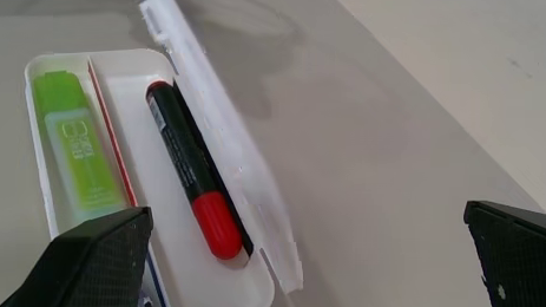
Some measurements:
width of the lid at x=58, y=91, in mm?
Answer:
26 mm
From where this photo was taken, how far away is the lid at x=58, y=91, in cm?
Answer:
27.1 cm
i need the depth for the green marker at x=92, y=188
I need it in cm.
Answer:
23.9 cm
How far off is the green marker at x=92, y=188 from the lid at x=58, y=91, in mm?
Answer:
72 mm
